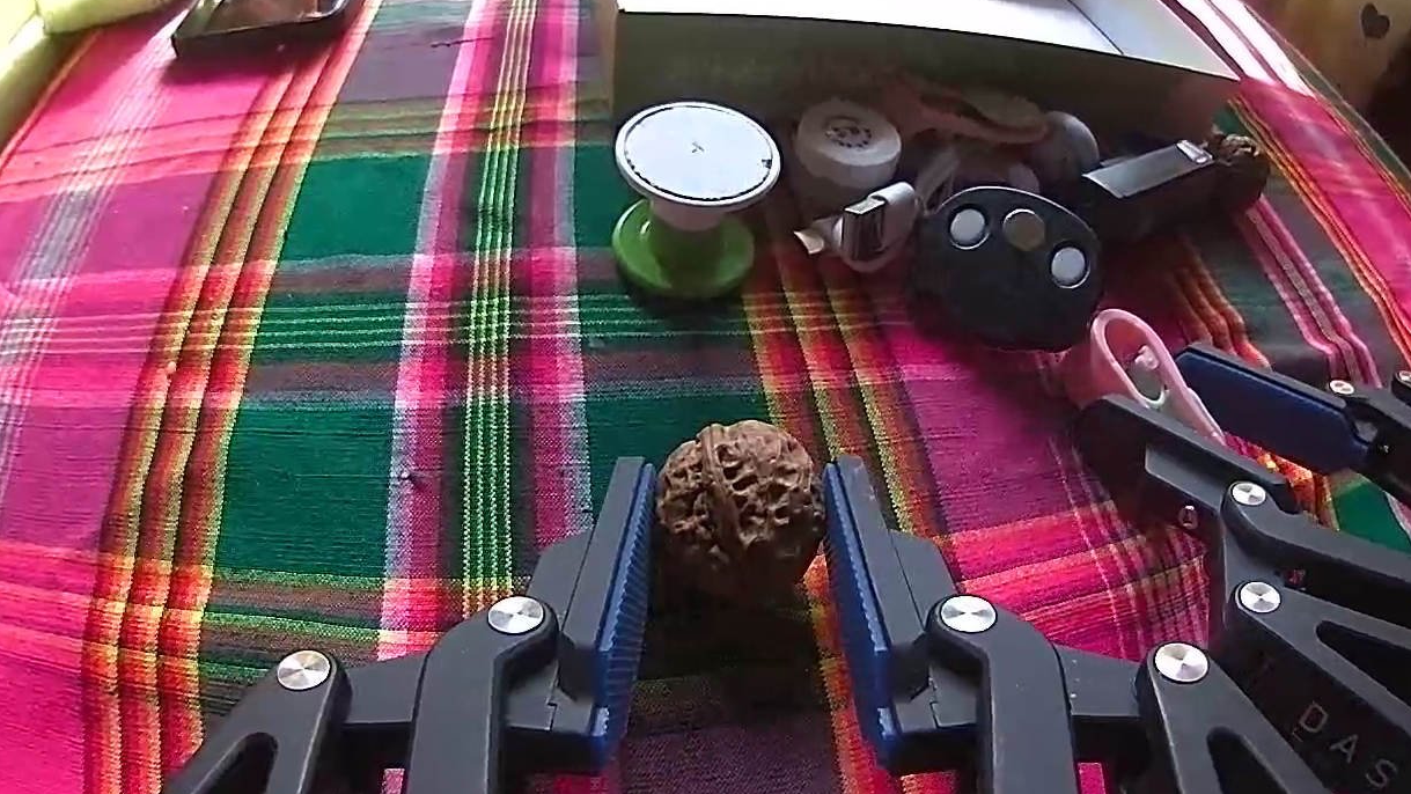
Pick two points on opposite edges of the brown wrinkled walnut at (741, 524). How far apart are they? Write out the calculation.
Real span ≈ 2.9 cm
Opposite edges: (728, 426), (751, 599)
Apparent span = √((751 − 728)² + (599 − 426)²) = 175 px
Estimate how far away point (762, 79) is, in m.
0.18
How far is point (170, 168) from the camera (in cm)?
15.9
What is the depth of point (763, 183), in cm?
14.1
